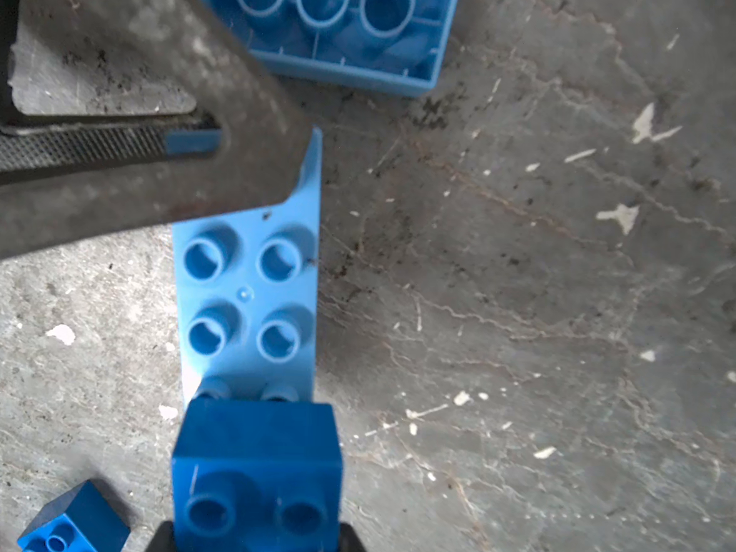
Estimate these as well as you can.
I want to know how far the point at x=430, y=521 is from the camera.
I'd say 17.9cm.
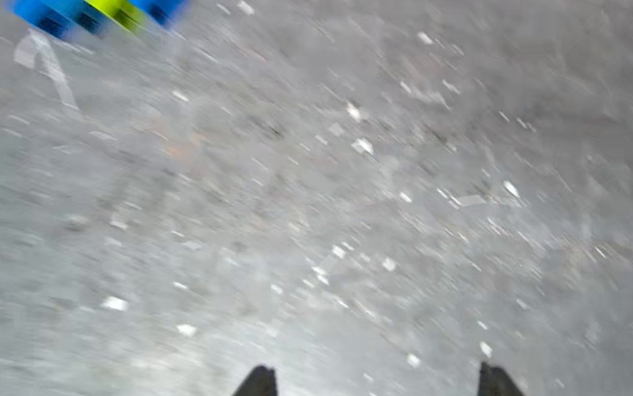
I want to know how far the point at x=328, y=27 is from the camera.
I'd say 30.4cm.
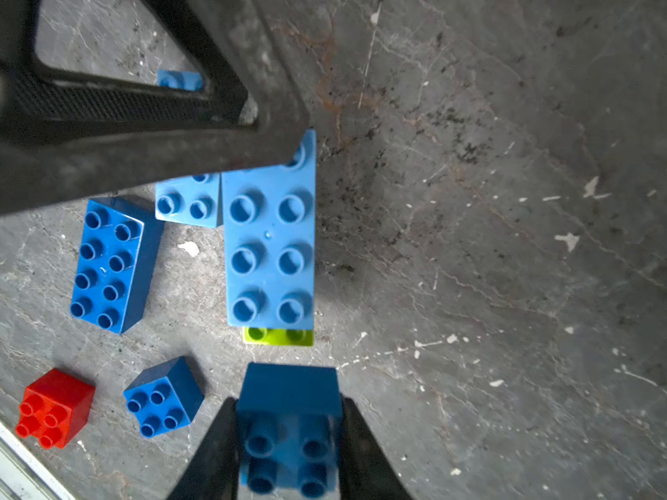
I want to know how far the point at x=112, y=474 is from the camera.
I'd say 18.3cm.
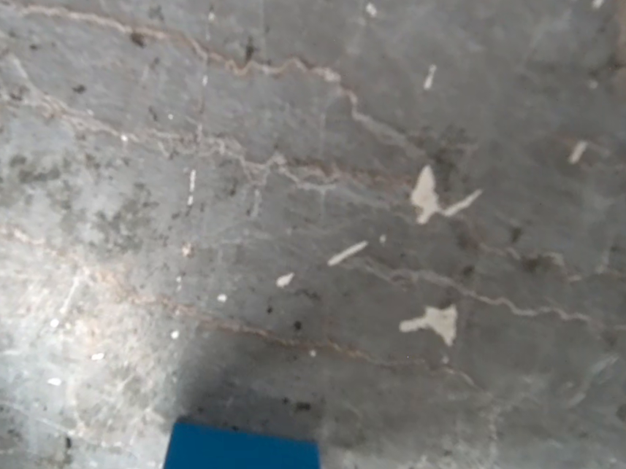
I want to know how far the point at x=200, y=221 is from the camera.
I'd say 9.2cm.
